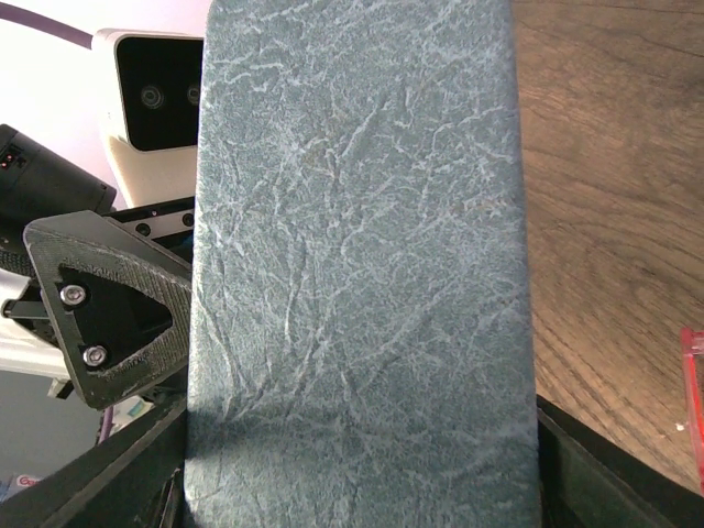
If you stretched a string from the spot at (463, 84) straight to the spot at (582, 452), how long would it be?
0.068 m.

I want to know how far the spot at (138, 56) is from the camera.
0.153 m.

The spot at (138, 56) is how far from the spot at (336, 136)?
0.112 m.

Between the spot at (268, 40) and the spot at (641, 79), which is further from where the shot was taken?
The spot at (641, 79).

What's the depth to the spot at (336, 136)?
0.084 m.

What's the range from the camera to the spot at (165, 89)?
0.163 m.

